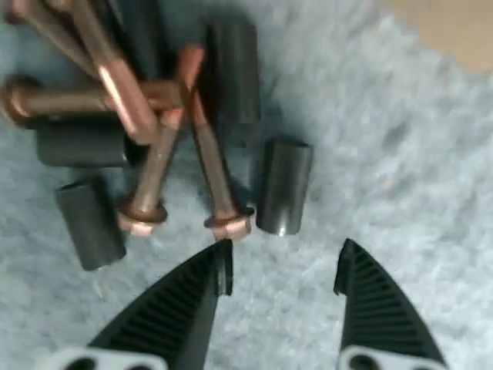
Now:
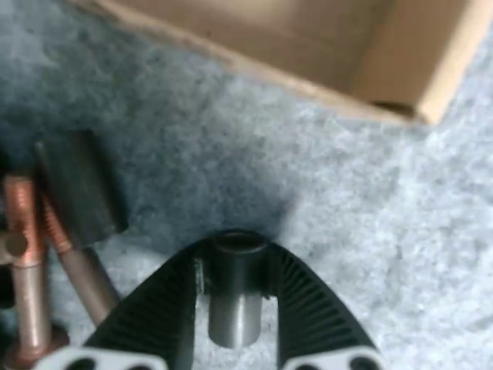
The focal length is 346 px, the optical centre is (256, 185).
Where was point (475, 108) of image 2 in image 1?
out of view
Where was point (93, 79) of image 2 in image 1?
out of view
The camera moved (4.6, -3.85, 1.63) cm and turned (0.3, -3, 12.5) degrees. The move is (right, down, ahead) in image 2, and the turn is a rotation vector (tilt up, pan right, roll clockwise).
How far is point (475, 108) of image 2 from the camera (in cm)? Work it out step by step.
Same point in image 1: out of view, so can't triangulate
Depth ≈ 11.1 cm
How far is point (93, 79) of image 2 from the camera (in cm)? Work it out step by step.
Same point in image 1: out of view, so can't triangulate
Depth ≈ 11.1 cm
